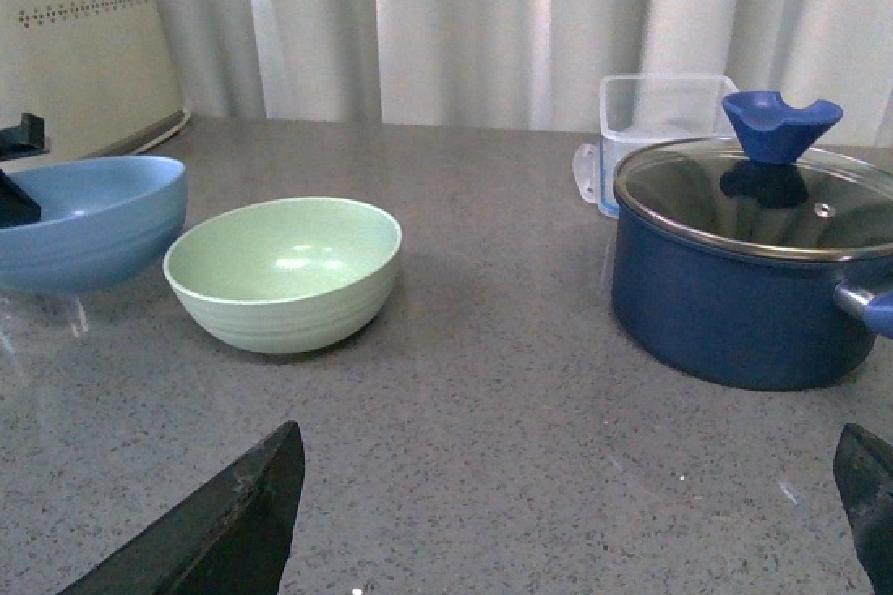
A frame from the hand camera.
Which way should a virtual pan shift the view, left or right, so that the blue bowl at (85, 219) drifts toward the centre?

left

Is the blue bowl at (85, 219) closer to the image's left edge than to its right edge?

yes

